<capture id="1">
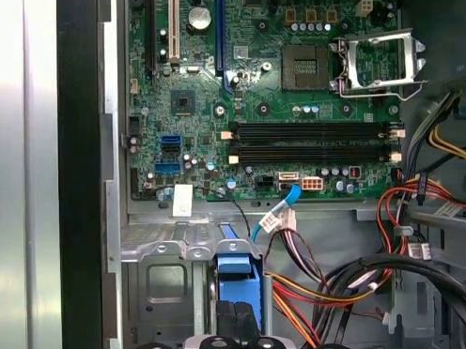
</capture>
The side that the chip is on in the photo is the right.
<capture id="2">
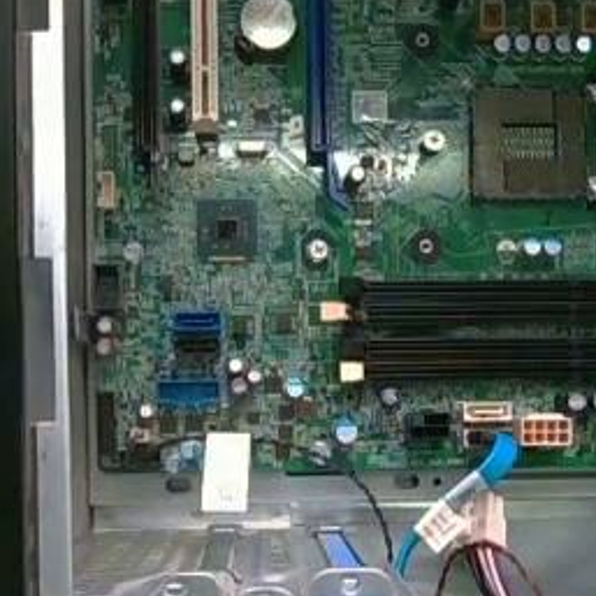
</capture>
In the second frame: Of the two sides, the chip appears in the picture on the right.
